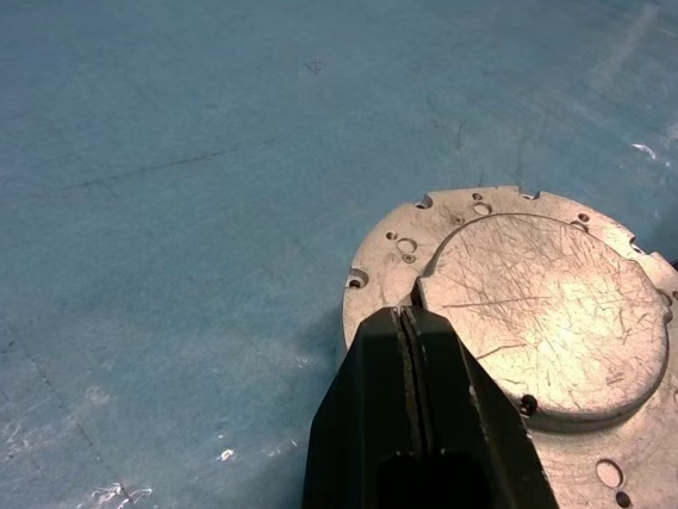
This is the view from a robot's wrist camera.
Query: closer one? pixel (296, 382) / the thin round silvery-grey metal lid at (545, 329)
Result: It looks like the thin round silvery-grey metal lid at (545, 329) is nearer.
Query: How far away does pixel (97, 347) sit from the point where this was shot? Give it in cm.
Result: Depth: 12.6 centimetres.
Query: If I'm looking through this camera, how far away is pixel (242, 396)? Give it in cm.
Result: The camera is 12.5 centimetres from pixel (242, 396).
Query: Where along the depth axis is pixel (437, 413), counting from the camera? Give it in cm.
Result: 6.5 centimetres from the camera.
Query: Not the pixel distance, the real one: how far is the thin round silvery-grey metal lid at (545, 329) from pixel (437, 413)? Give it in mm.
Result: approx 47 millimetres
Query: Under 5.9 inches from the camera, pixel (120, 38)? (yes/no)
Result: no
